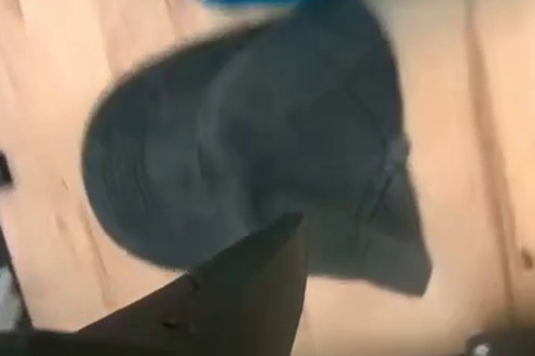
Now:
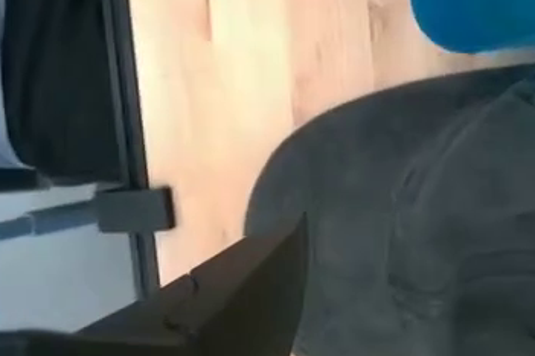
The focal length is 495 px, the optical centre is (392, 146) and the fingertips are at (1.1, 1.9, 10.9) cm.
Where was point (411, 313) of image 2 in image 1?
[221, 193]
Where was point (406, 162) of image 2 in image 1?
[201, 94]
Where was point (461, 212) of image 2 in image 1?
[246, 116]
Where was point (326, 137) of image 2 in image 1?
[141, 81]
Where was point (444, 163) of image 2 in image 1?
[231, 83]
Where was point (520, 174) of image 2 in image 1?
[283, 82]
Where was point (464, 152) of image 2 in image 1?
[244, 74]
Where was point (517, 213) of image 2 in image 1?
[288, 113]
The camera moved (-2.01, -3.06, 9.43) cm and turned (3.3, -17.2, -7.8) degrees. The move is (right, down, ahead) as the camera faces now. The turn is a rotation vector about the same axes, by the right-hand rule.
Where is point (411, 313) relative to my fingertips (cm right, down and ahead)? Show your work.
Same point in image 1: (221, 193)
Lens distortion: small
With the camera's turn undone = (221, 193) rotated by (-3.3, 17.2, 7.8) degrees = (369, 206)
Parallax in y = 206 − 313 = -107 px
Pixels from centre = 206 − 146 = 60 px
Depth = (focal length × move down − pixels from centre × move ahead) / parallax = (495 × (-3.06) − 60 × 9.43) / (-107) = (-1514.7 − 565.8) / (-107) = -2080.5 / (-107) = 19.4 cm
Right of the camera = (x − centre x) × depth / focal length = (411 − 392) × 19.4 / 495 = 0.7 cm
Down from the camera = (y − centre y) × depth / focal length = (313 − 146) × 19.4 / 495 = 6.5 cm
Offset = (right, down, depth) − fingertips = (0.7, 6.5, 19.4) − (1.1, 1.9, 10.9) = (-0.4, 4.6, 8.5) cm
Is that point where the fingertips would close? no
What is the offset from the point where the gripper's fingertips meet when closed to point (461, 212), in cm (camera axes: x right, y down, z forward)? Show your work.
Same point in image 1: (246, 116)
Lens distortion: small
With the camera's turn undone = (246, 116) rotated by (-3.3, 17.2, 7.8) degrees = (402, 136)
Parallax in y = 136 − 212 = -76 px
Pixels from centre = 136 − 146 = -10 px
Depth = (focal length × move down − pixels from centre × move ahead) / parallax = (495 × (-3.06) − (-10) × 9.43) / (-76) = (-1514.7 − (-94.3)) / (-76) = -1420.4 / (-76) = 18.7 cm
Right of the camera = (x − centre x) × depth / focal length = (461 − 392) × 18.7 / 495 = 2.6 cm
Down from the camera = (y − centre y) × depth / focal length = (212 − 146) × 18.7 / 495 = 2.5 cm
Offset = (right, down, depth) − fingertips = (2.6, 2.5, 18.7) − (1.1, 1.9, 10.9) = (1.5, 0.6, 7.8) cm
Is that point where the fingertips would close? no
